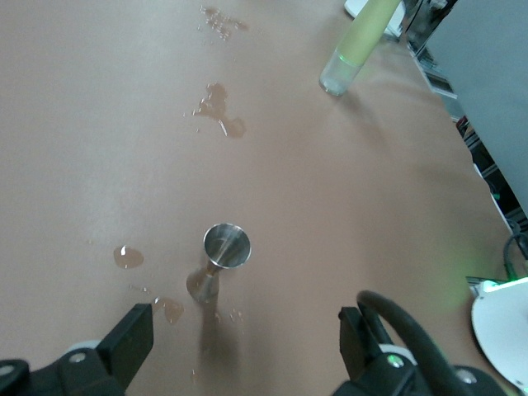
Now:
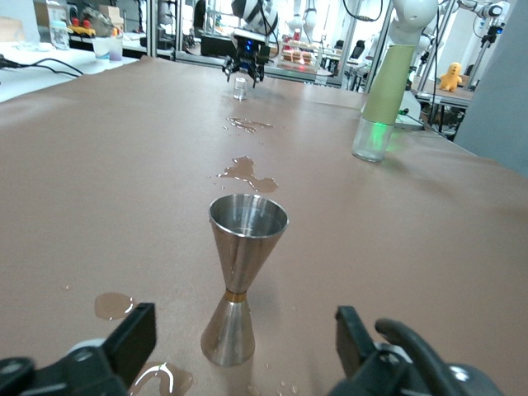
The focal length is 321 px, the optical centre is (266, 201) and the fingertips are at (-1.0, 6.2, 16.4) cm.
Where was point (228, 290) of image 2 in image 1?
[208, 270]
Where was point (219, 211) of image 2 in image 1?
[209, 239]
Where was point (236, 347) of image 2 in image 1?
[208, 290]
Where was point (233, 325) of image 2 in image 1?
[208, 283]
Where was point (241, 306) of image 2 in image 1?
[214, 276]
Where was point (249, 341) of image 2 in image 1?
[216, 287]
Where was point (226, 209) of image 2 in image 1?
[212, 241]
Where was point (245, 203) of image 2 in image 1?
[224, 235]
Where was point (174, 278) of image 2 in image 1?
[166, 234]
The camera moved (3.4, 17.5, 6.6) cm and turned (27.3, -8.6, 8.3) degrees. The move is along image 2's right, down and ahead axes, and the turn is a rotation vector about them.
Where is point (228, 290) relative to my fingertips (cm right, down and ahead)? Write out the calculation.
In image 1: (208, 270)
Lens distortion: small
Without the rotation = (208, 270) rotated by (-27.3, 8.6, -8.3) degrees = (275, 469)
Shift in y = 469 − 290 = 179 px
Pixels from centre = 469 − 201 = 268 px
Depth = (focal length × move down − pixels from centre × move ahead) ÷ shift = (321 × 17.5 − 268 × 6.6) ÷ 179 = (5617.5 − 1768.8) ÷ 179 = 3848.7 ÷ 179 = 21.5 cm
Right of the camera = (x − centre x) × depth ÷ focal length = (228 − 266) × 21.5 ÷ 321 = -2.5 cm
Down from the camera = (y − centre y) × depth ÷ focal length = (290 − 201) × 21.5 ÷ 321 = 6.0 cm
From the fingertips = (right, down, depth) − fingertips = (-2.5, 6.0, 21.5) − (-1.0, 6.2, 16.4) = (-1.5, -0.2, 5.1) cm
Would the fingertips close on that exact spot? no
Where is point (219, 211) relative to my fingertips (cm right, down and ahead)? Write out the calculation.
In image 1: (209, 239)
Lens distortion: small
Without the rotation = (209, 239) rotated by (-27.3, 8.6, -8.3) degrees = (272, 422)
Shift in y = 422 − 211 = 211 px
Pixels from centre = 422 − 201 = 221 px
Depth = (focal length × move down − pixels from centre × move ahead) ÷ shift = (321 × 17.5 − 221 × 6.6) ÷ 211 = (5617.5 − 1458.6) ÷ 211 = 4158.9 ÷ 211 = 19.7 cm
Right of the camera = (x − centre x) × depth ÷ focal length = (219 − 266) × 19.7 ÷ 321 = -2.9 cm
Down from the camera = (y − centre y) × depth ÷ focal length = (211 − 201) × 19.7 ÷ 321 = 0.6 cm
From the fingertips = (right, down, depth) − fingertips = (-2.9, 0.6, 19.7) − (-1.0, 6.2, 16.4) = (-1.9, -5.6, 3.3) cm
Would the fingertips close on that exact spot? no
